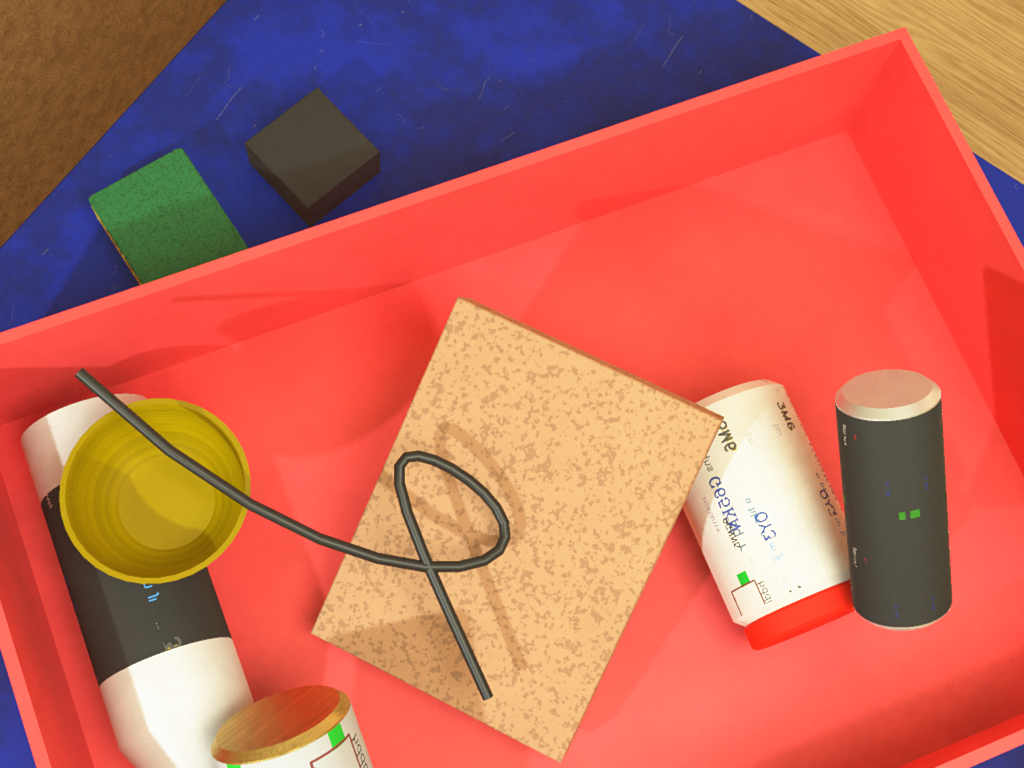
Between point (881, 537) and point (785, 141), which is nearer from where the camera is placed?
point (881, 537)

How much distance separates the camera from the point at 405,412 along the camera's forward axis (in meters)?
0.93

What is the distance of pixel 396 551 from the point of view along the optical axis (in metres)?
0.85

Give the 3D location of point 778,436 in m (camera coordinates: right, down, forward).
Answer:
(0.152, 0.030, 0.854)

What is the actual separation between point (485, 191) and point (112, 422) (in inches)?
9.73

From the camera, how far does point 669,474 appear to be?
813mm

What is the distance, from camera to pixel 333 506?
0.91 m

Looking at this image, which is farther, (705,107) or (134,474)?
(705,107)

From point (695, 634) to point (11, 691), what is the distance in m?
0.40

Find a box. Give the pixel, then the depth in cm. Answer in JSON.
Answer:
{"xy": [566, 506], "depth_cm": 82.6}

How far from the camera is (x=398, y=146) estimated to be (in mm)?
988

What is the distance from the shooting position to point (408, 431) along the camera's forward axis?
842 millimetres

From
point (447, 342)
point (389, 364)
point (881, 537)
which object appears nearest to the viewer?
point (881, 537)

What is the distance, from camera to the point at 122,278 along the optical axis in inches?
37.30

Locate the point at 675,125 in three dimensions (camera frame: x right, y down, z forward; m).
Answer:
(0.097, -0.153, 0.887)

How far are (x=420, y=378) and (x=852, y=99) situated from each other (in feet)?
1.08

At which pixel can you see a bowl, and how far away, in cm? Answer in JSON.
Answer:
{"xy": [151, 494], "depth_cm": 82.3}

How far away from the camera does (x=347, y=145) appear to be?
951 millimetres

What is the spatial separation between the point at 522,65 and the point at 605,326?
19.5 cm
